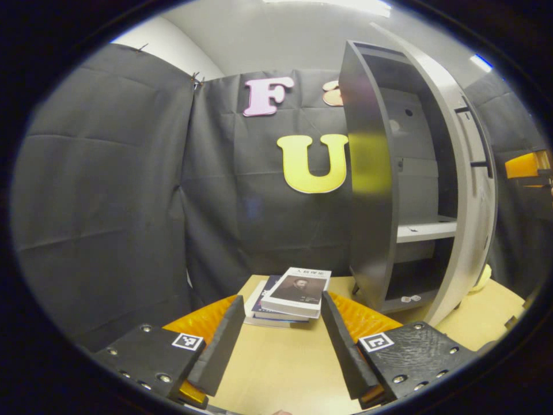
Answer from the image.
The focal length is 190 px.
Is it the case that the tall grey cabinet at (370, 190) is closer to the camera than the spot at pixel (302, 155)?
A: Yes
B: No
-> A
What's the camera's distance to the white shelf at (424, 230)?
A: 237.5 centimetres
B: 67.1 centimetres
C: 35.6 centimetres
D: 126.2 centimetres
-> C
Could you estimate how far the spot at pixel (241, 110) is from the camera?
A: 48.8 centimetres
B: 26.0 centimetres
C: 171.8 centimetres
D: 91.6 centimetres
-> D
